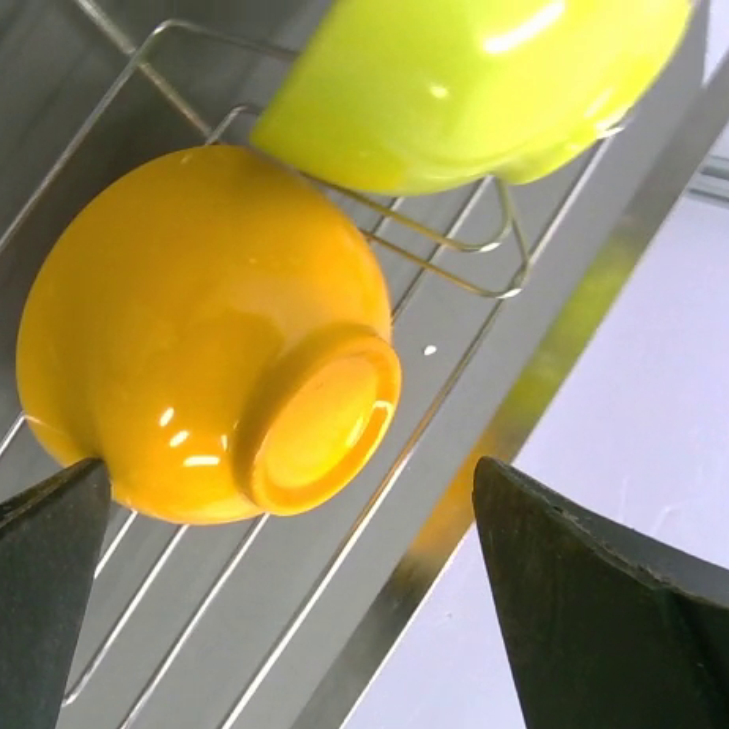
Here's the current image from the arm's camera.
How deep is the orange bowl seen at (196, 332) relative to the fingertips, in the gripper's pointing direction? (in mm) 16 millimetres
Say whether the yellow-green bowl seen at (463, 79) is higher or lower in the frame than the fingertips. Higher
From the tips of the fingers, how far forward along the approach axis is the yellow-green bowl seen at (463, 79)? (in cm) 3.0 centimetres
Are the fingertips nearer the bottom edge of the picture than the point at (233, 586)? No
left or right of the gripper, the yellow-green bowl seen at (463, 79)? Right
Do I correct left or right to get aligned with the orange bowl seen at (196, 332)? Left
